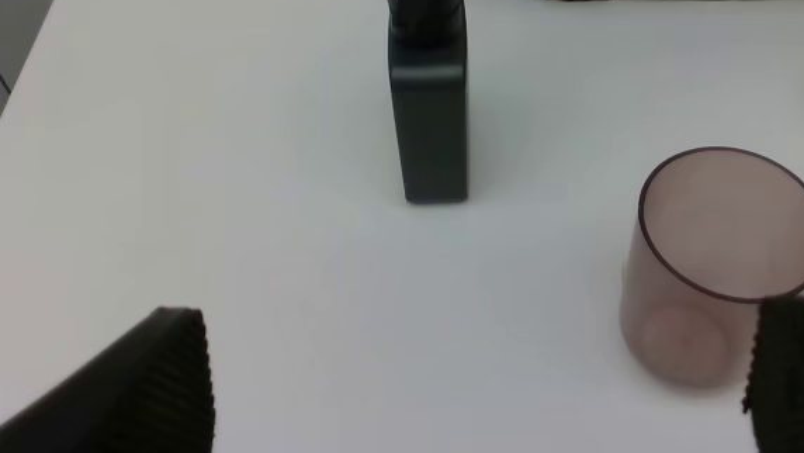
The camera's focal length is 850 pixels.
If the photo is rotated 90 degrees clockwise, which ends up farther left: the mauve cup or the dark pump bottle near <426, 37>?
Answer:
the mauve cup
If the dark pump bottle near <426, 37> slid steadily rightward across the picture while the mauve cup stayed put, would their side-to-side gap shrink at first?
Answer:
yes
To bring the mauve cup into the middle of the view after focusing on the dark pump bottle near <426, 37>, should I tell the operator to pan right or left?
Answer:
right
